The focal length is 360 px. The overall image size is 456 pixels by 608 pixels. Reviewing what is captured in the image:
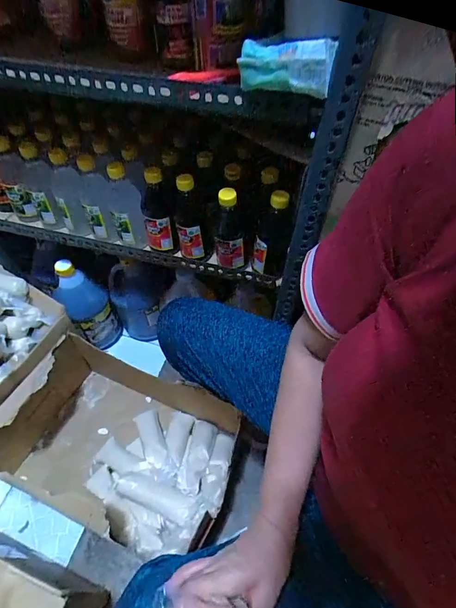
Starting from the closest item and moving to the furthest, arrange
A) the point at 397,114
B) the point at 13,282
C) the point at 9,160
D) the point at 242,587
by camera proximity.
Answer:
the point at 242,587, the point at 397,114, the point at 9,160, the point at 13,282

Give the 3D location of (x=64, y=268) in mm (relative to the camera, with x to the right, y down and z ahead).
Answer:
(-382, -84, 845)

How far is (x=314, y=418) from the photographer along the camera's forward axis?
1.327 ft

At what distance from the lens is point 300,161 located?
55.8 cm

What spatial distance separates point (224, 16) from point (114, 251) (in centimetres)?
43.9

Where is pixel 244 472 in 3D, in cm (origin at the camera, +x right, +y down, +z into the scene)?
(3.8, 37.7, 81.1)

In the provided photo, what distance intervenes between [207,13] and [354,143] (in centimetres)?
22.8

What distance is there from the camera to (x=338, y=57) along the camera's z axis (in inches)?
14.85

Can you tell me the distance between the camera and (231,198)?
1.856ft

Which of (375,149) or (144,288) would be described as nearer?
(375,149)

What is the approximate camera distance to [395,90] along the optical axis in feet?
1.291

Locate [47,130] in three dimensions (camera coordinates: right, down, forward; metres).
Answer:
(-0.340, -0.327, 0.683)

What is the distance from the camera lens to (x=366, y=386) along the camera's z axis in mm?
286

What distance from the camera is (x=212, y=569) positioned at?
35.4cm

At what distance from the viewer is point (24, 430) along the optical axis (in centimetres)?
91.1

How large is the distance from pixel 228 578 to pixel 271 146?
0.528 metres

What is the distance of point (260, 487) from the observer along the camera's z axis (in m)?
0.805

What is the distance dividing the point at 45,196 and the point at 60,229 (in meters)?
0.075

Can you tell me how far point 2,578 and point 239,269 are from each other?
0.596 metres

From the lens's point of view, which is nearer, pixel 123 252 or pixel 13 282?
pixel 123 252

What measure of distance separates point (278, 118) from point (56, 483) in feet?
2.746

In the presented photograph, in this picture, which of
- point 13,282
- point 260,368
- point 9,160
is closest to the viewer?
point 260,368

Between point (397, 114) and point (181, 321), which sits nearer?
point (397, 114)
